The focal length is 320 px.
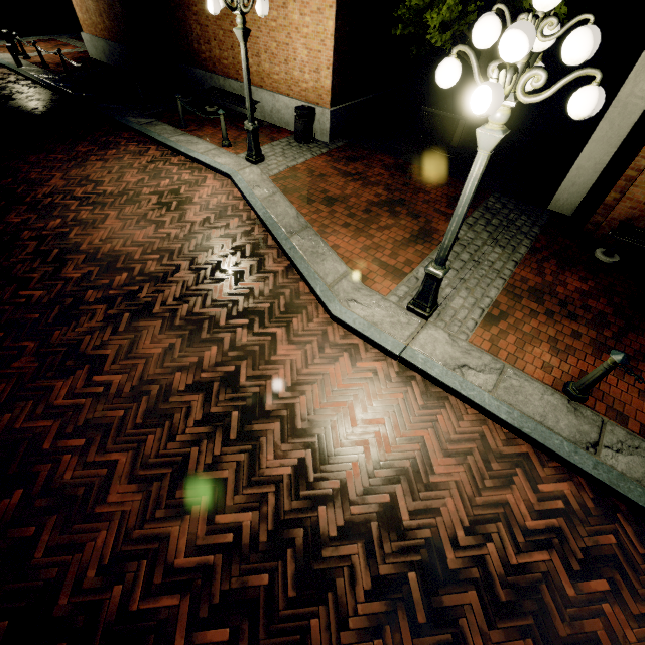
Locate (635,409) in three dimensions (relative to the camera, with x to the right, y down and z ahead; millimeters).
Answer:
(4075, 1135, 4199)

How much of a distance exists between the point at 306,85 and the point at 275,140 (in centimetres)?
168

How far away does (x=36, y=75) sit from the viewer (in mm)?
12773

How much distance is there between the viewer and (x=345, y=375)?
4461 mm

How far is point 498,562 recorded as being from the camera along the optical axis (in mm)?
3137

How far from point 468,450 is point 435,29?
8797 millimetres

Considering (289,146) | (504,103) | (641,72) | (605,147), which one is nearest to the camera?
(504,103)

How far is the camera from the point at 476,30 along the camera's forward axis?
2838mm

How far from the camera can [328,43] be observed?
320 inches

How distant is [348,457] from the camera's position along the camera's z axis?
3732mm

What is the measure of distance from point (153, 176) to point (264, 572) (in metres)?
8.57

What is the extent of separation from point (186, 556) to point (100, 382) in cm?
245

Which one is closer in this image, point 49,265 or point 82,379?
point 82,379

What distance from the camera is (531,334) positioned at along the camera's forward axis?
16.4 ft

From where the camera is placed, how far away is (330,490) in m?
3.49

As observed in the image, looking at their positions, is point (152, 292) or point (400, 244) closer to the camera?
point (152, 292)

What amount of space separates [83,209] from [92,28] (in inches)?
537

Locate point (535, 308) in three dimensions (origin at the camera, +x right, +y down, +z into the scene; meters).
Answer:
(3.54, -0.23, 5.36)

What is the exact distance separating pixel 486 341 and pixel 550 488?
2001mm

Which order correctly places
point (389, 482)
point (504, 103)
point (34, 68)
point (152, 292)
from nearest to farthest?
point (504, 103) → point (389, 482) → point (152, 292) → point (34, 68)

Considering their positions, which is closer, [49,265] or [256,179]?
[49,265]

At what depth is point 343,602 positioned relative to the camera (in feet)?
9.48

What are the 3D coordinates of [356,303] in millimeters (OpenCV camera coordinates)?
(544, -300, 5195)
